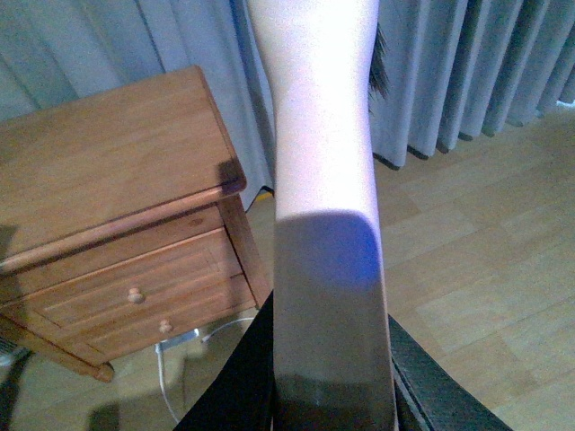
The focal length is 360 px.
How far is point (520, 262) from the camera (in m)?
0.972
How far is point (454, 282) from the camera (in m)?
0.961
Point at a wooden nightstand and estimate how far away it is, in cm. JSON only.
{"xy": [128, 250], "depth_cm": 55.0}
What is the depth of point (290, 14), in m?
0.088
